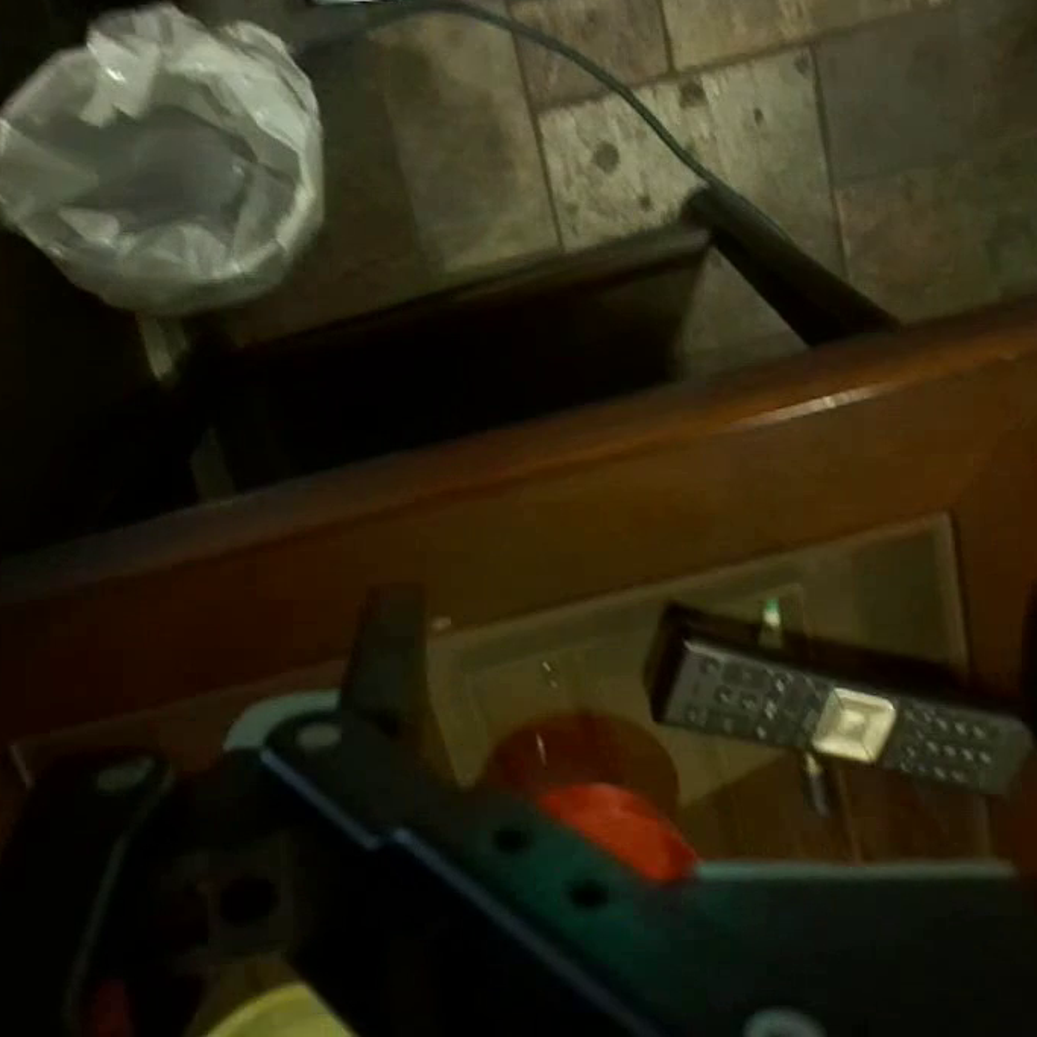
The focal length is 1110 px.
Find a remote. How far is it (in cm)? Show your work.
Pixel: (731, 690)
Endpoints: (652, 662), (1018, 767)
Apparent size = √((1018 - 652)² + (767 - 662)²) = 381 px
Real size ≈ 18.8 cm
Depth = focal length · real size / apparent size = 1110 · 18.8 / 381 = 54.8 cm
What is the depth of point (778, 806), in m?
0.662
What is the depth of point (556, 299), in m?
1.176
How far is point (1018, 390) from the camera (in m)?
0.512
